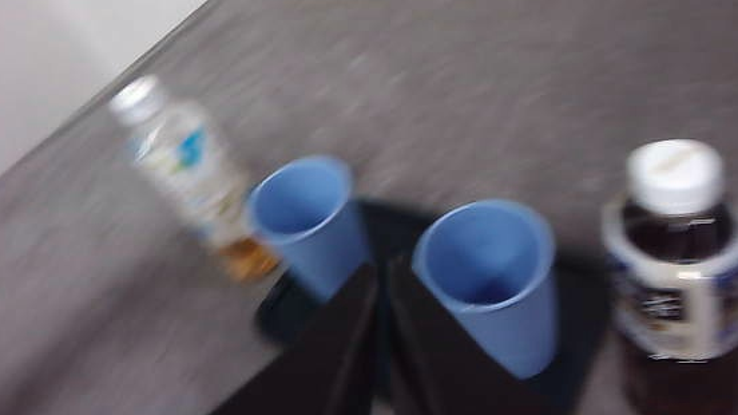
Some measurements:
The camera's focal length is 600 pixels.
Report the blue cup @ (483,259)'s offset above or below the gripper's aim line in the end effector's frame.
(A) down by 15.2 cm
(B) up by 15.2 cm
A
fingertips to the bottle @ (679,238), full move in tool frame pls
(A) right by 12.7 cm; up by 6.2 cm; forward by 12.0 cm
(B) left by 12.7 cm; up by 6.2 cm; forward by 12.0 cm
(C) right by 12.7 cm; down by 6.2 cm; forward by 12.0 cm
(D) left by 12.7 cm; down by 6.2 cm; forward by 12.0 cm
C
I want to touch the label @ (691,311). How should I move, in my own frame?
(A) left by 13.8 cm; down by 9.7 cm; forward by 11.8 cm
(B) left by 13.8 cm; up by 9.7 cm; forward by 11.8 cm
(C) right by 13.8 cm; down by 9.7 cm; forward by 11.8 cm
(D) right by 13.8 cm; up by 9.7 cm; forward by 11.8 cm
C
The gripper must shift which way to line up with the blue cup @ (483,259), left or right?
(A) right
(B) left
A
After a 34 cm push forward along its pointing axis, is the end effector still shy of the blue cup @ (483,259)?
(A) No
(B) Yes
A
